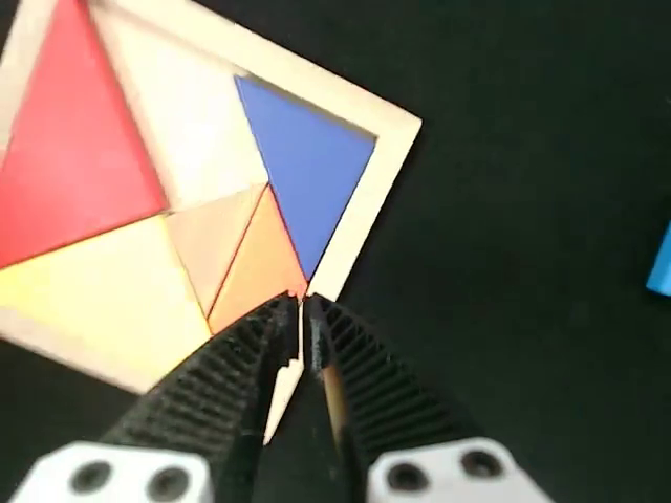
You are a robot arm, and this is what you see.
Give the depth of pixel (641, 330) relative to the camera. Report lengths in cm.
17.4 centimetres from the camera.
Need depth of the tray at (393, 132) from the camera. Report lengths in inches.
About 6.0 inches.
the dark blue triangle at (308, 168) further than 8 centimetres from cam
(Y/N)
Y.
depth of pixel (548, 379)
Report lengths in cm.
Looks like 17.6 centimetres.
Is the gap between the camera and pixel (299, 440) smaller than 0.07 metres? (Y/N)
N.
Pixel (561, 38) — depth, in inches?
6.0 inches or so.
